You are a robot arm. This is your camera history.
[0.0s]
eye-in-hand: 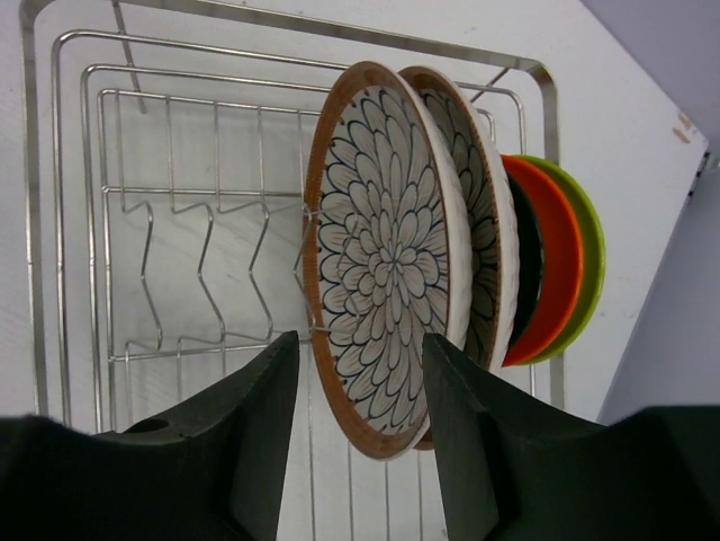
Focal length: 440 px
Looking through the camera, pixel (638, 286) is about 49.1 centimeters away.
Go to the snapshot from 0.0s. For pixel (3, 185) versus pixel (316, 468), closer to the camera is pixel (3, 185).
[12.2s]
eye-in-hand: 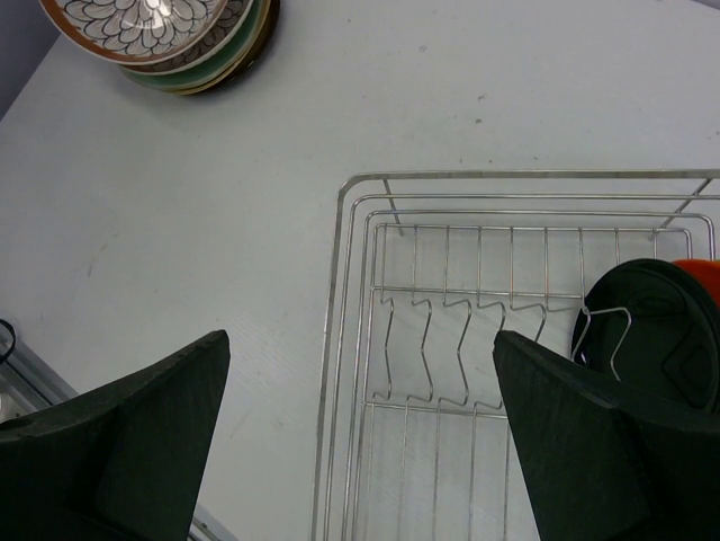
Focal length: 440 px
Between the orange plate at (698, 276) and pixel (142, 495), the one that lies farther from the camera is the orange plate at (698, 276).
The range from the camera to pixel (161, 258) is 50.5 centimeters.
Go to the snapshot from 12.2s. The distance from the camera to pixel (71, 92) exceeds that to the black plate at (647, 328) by 25.1 centimeters.
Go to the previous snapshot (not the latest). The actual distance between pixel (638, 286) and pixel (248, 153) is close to 43.7 centimeters.
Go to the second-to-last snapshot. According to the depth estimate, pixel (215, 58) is 32.4 centimeters from the camera.
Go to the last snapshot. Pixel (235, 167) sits 50.6 centimeters from the camera.
